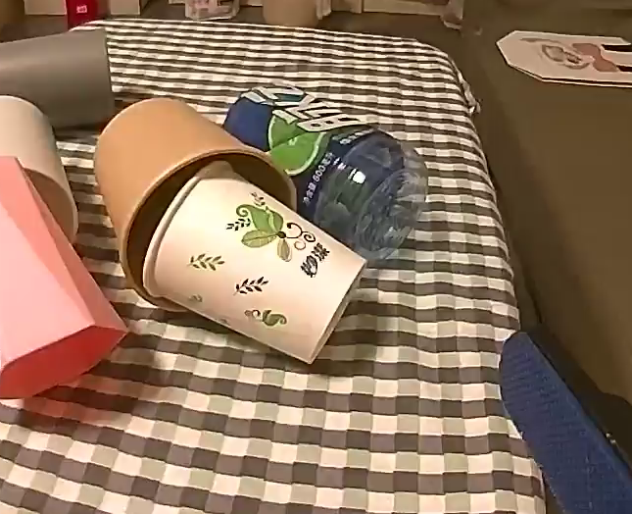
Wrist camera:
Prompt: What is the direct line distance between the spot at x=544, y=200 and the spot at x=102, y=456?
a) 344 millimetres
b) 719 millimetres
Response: b) 719 millimetres

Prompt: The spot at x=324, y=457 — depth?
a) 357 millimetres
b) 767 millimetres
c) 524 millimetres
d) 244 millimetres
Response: d) 244 millimetres

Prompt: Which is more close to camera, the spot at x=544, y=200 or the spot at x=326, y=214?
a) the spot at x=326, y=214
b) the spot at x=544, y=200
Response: a) the spot at x=326, y=214

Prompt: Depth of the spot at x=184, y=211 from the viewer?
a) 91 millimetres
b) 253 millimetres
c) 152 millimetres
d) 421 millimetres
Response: b) 253 millimetres

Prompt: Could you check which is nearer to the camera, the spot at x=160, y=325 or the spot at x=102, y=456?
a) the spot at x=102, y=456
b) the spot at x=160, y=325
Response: a) the spot at x=102, y=456

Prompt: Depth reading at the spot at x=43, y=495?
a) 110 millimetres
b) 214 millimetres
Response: b) 214 millimetres

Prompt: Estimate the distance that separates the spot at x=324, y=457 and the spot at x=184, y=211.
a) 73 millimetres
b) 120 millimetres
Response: b) 120 millimetres

